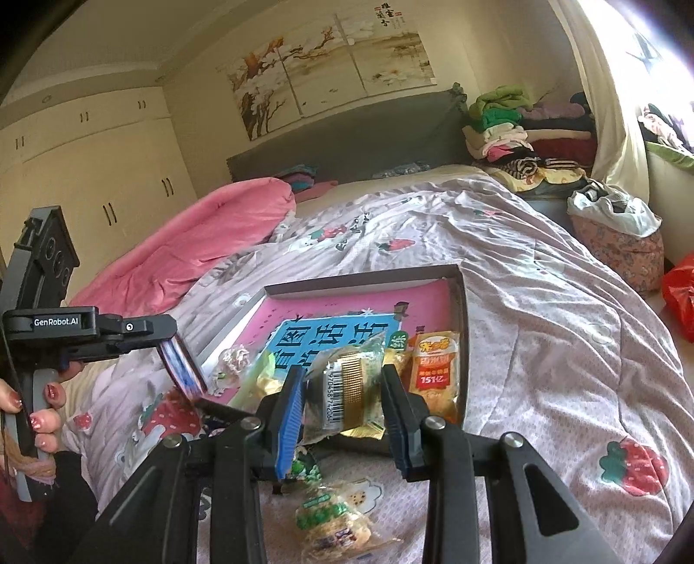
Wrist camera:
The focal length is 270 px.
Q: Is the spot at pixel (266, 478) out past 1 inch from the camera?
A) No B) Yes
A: B
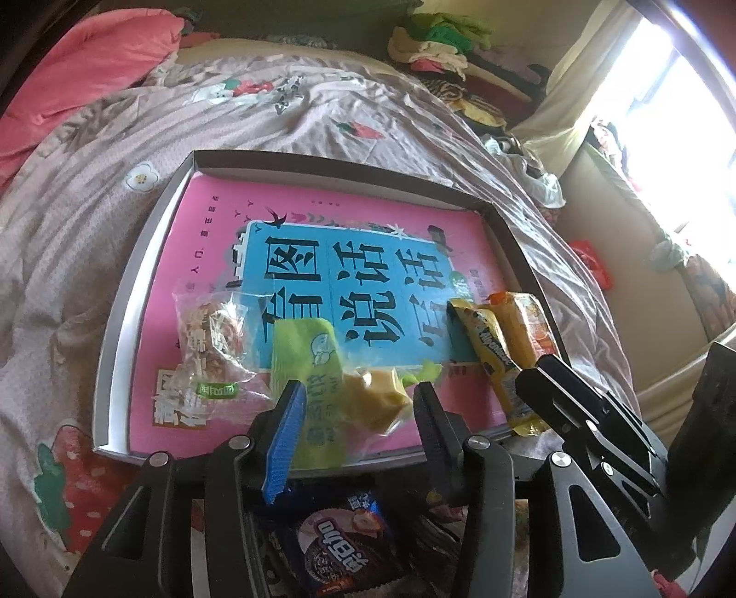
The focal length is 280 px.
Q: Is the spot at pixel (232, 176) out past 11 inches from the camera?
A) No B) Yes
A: A
